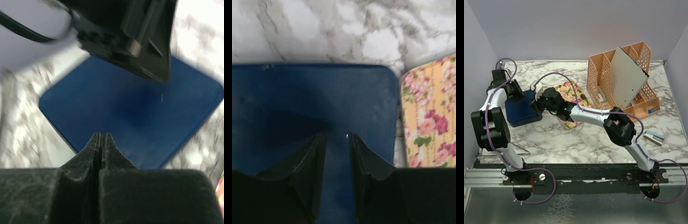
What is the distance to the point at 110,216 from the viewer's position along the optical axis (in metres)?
0.029

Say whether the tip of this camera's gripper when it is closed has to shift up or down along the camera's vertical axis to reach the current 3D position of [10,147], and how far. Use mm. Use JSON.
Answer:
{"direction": "down", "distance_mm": 38}

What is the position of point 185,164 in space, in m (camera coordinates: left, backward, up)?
(-0.100, -0.247, -0.072)

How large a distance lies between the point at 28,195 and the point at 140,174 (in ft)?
0.065

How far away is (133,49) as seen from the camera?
0.416ft

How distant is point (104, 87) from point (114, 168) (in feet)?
0.568

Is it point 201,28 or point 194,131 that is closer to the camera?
point 194,131

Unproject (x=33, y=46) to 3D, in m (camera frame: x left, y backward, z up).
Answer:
(0.164, -0.381, 0.138)

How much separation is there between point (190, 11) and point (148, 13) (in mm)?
300

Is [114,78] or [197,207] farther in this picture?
[114,78]

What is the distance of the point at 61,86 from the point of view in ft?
0.823

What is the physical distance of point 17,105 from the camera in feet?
1.103

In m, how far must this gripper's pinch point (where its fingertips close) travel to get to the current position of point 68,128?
0.085

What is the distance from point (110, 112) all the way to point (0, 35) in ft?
0.904

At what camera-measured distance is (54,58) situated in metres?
0.371

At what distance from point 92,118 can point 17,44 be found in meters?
0.260

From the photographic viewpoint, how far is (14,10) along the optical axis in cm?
31.8

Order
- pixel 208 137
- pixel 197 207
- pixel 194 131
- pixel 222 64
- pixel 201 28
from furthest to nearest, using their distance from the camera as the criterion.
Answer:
pixel 201 28
pixel 222 64
pixel 208 137
pixel 194 131
pixel 197 207

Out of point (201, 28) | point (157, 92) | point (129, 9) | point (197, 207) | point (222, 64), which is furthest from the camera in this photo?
point (201, 28)

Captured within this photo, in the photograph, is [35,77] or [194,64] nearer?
[194,64]

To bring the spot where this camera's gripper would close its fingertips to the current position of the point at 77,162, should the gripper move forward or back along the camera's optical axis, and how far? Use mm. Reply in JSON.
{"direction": "back", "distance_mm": 63}

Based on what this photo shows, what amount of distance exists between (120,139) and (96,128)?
3.2 cm

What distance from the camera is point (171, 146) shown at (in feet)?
0.636

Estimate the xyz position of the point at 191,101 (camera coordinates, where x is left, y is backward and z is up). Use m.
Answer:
(-0.094, -0.214, 0.012)

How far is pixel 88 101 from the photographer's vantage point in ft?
0.768

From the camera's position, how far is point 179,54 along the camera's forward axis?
0.324m

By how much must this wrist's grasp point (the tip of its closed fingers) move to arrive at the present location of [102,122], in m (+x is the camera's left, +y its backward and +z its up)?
(0.004, -0.069, 0.008)
